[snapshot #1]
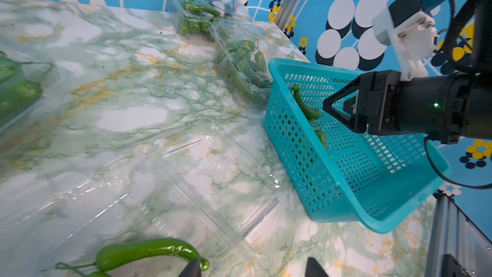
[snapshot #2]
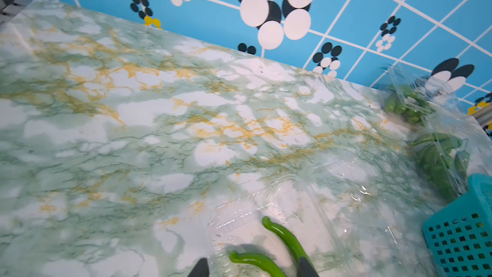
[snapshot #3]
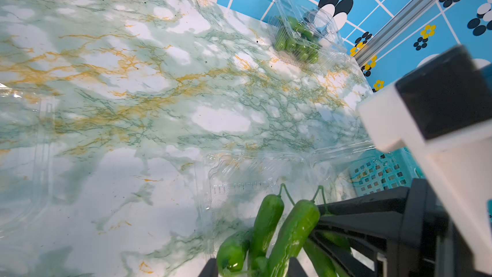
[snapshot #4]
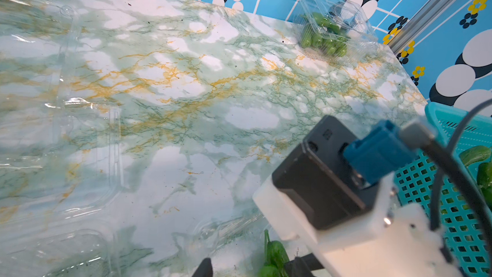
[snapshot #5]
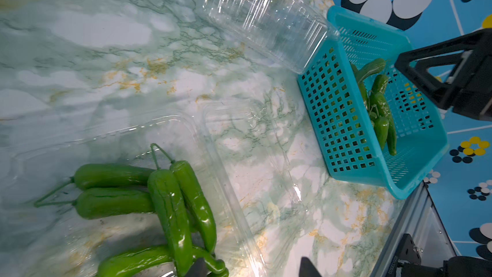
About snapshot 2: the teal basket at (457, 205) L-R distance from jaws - 293 mm to the right
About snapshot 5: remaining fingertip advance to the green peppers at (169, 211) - 64 mm
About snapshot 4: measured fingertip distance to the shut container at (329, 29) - 434 mm
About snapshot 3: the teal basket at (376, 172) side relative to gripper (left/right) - right
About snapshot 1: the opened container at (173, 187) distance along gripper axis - 138 mm
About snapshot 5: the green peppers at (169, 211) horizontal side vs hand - left
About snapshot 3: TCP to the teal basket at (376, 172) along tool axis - 206 mm
